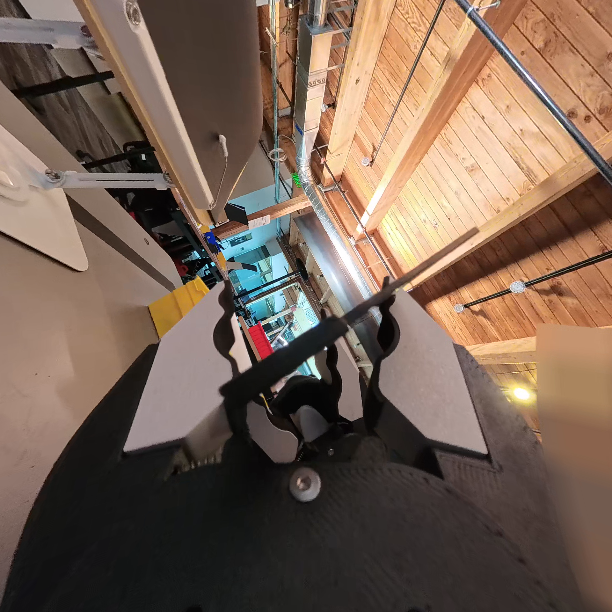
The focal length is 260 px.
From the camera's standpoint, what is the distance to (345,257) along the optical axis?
4.332m

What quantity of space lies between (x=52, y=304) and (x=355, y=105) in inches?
171.76

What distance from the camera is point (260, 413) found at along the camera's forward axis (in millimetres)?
194

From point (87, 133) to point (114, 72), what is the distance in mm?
4302

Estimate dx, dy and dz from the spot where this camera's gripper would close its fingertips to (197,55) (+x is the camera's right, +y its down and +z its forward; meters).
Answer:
(-0.109, -0.235, 0.105)

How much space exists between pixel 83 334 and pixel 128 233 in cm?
37.4

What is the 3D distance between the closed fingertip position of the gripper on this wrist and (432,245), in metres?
3.920

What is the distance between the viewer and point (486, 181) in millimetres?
2544

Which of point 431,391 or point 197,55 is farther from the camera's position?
point 197,55

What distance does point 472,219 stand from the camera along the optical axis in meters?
2.850

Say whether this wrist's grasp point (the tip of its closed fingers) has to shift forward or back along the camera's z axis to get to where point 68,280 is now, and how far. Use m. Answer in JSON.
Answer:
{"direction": "forward", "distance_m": 0.129}

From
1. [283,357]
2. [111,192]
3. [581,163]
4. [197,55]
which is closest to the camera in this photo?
[283,357]

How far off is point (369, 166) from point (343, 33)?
5.056 ft

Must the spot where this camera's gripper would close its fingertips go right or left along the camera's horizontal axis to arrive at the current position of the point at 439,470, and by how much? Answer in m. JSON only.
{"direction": "right", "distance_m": 0.029}

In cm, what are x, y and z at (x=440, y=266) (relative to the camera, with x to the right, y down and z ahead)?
(158.9, -46.7, 302.3)

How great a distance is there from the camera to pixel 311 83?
10.366ft

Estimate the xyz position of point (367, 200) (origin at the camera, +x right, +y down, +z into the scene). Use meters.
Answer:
(1.064, -1.823, 4.430)

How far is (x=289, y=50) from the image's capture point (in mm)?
4103

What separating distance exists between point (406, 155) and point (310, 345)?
345.0 cm

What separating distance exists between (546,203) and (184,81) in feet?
8.639

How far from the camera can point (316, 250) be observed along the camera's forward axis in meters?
4.968

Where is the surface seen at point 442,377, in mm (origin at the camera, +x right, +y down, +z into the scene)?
(40, 21, 76)

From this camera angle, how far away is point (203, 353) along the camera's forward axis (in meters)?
0.084

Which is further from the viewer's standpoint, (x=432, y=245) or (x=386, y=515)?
(x=432, y=245)

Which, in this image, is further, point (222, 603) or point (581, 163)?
point (581, 163)

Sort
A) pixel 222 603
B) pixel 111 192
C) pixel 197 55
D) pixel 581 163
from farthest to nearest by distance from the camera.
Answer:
pixel 111 192 → pixel 581 163 → pixel 197 55 → pixel 222 603

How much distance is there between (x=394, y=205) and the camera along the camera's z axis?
3907mm
